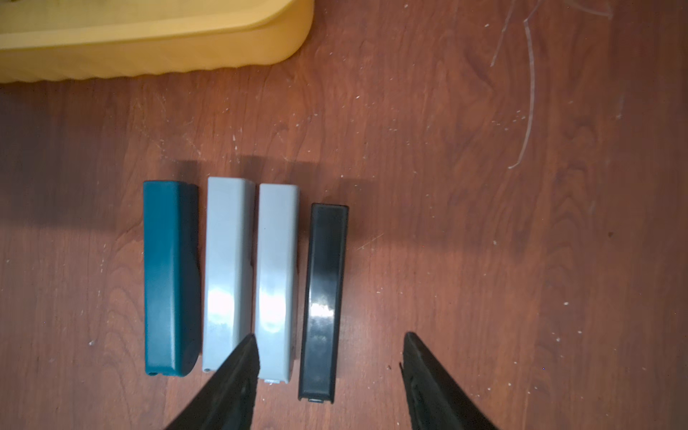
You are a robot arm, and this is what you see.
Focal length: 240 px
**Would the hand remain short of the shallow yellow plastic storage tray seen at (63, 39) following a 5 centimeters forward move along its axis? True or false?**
True.

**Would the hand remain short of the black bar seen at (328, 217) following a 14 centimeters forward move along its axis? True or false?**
False.

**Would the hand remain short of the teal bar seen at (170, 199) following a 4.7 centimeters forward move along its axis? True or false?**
True.

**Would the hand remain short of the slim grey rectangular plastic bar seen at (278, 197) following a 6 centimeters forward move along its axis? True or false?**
True.

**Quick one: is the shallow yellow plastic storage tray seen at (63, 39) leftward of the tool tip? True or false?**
True.

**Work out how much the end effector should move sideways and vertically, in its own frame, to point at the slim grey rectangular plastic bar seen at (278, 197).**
To line the gripper up with the slim grey rectangular plastic bar seen at (278, 197) in its own frame, it should move 4.0 centimeters left and 2.2 centimeters up.

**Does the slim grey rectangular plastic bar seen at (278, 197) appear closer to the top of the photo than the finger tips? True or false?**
True.

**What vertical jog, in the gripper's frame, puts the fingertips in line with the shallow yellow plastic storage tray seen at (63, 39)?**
For the arm to point straight at the shallow yellow plastic storage tray seen at (63, 39), its up/down shift in the gripper's frame is 10.9 centimeters up.

